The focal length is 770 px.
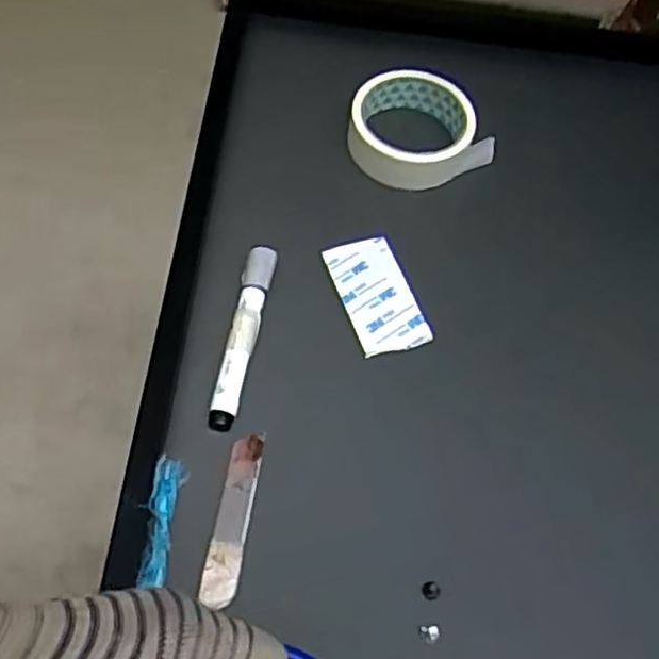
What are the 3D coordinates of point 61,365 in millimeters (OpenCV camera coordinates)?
(-541, 73, 1543)

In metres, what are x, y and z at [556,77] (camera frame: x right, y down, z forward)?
(0.204, -0.227, 0.695)

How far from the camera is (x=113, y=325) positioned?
1583 mm

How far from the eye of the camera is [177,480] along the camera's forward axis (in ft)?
1.48

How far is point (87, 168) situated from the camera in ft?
5.84

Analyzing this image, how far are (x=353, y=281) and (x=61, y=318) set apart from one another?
3.993 ft

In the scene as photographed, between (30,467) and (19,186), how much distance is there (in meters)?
0.71

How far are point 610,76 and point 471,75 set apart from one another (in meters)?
0.12

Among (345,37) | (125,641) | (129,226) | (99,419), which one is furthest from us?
(129,226)

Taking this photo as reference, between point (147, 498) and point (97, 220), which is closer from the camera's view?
point (147, 498)

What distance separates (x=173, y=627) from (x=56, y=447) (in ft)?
4.27

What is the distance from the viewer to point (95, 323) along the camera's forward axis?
1.60 metres

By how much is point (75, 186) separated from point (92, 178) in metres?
0.05

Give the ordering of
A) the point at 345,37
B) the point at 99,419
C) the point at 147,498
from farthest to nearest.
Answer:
the point at 99,419, the point at 345,37, the point at 147,498

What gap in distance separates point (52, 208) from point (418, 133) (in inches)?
52.52

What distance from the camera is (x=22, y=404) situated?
4.923ft

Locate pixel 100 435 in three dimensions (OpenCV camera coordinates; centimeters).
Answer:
(-43.8, 20.4, 146.4)

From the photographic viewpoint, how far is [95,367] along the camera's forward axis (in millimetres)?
1538

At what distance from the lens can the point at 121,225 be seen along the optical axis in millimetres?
1716

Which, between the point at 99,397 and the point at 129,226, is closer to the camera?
the point at 99,397

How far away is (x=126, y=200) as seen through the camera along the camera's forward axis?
1.75 meters

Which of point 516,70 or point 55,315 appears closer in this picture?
point 516,70

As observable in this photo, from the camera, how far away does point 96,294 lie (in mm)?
1628
